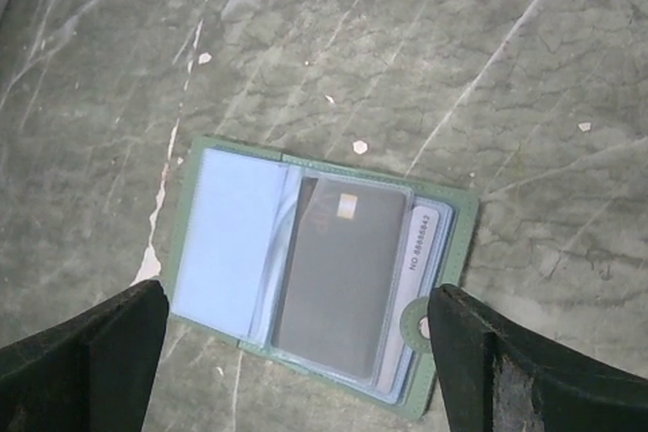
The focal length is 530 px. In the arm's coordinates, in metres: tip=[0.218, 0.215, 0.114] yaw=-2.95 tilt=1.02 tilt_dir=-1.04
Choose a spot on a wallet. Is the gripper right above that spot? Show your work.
Wallet: at (308, 262)
Spot straight below the gripper: (416, 277)
Gap right in the image ≈ -0.055 m
Gap up in the image ≈ 0.007 m
Image right, in the arm's axes = (cos(yaw), sin(yaw)) = (cos(-2.95), sin(-2.95)) = (-0.982, -0.190)
Image up, in the arm's axes = (-sin(yaw), cos(yaw)) = (0.190, -0.982)
Move = gap right × image right + gap up × image up = -0.055 × (-0.982, -0.190) + 0.007 × (0.190, -0.982) = (0.055, 0.004) m
Goal = tip + move = (0.218, 0.215) + (0.055, 0.004) = (0.273, 0.219) m
Length of the move = √(0.055² + 0.004²) = 0.055 m
Lined up (within 0.02 m)? 0.055 ≥ 0.02, so no
